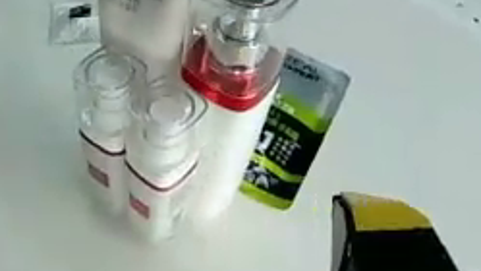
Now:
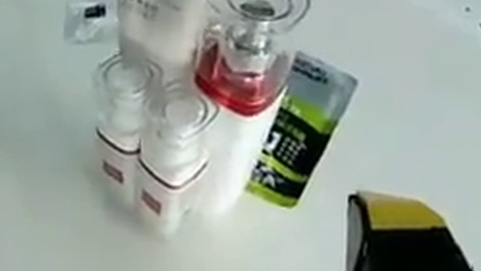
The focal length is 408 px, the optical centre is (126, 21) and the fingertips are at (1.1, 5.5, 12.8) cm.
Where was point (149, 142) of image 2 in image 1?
[135, 142]
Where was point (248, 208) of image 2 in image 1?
[241, 210]
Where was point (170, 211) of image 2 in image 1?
[159, 216]
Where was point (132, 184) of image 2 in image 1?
[119, 188]
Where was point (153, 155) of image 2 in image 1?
[139, 156]
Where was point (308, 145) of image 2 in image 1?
[302, 144]
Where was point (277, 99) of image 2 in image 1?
[268, 94]
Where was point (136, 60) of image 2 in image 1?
[118, 56]
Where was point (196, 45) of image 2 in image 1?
[181, 38]
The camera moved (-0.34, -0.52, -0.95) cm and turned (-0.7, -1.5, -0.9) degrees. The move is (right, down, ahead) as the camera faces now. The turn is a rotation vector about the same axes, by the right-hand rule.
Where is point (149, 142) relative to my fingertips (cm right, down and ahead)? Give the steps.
Same point in image 1: (135, 142)
Lens distortion: small
Corrected for the turn = (135, 142) rotated by (0.7, 1.5, 0.9) degrees = (144, 137)
Parallax in x = 144 − 149 = -5 px, too small to triangulate
Estimated depth ≈ 17.5 cm
Right of the camera ≈ 1.0 cm
Down from the camera ≈ 5.4 cm
From the fingertips = (right, down, depth) − fingertips = (1.0, 5.4, 17.5) − (1.1, 5.5, 12.8) = (-0.1, -0.1, 4.7) cm
Is that point where the fingertips would close? no
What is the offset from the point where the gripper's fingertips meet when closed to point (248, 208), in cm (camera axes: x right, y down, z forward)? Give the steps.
Same point in image 1: (241, 210)
Lens distortion: too large to triangulate
Estimated depth ≈ 24.7 cm
Right of the camera ≈ 8.2 cm
Down from the camera ≈ 12.6 cm
From the fingertips = (right, down, depth) − fingertips = (8.2, 12.6, 24.7) − (1.1, 5.5, 12.8) = (7.1, 7.1, 11.9) cm
Is that point where the fingertips would close? no
